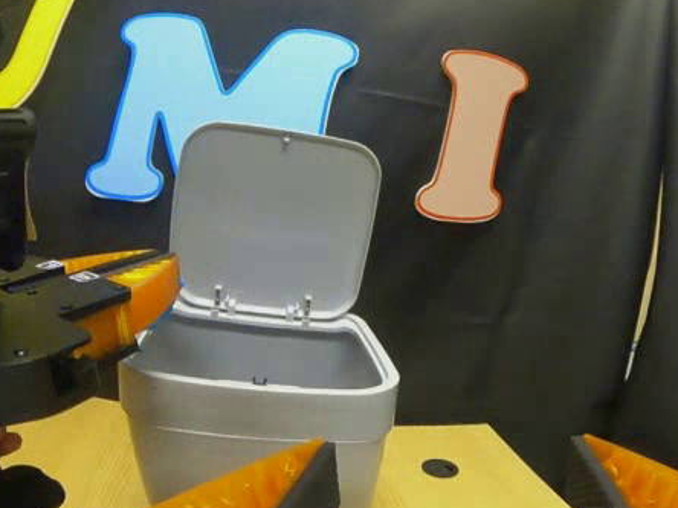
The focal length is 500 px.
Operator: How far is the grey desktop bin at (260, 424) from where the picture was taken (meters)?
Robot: Roughly 0.308 meters.
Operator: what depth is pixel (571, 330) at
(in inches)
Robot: That's 30.6 inches.
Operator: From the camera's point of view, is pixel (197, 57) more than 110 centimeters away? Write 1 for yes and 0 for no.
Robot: 0
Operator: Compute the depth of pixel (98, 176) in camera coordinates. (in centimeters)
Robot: It's roughly 61.7 centimeters from the lens.
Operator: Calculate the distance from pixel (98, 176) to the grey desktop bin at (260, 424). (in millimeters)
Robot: Approximately 488 millimeters.
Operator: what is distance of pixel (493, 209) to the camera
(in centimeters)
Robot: Estimated at 74.4 centimeters.
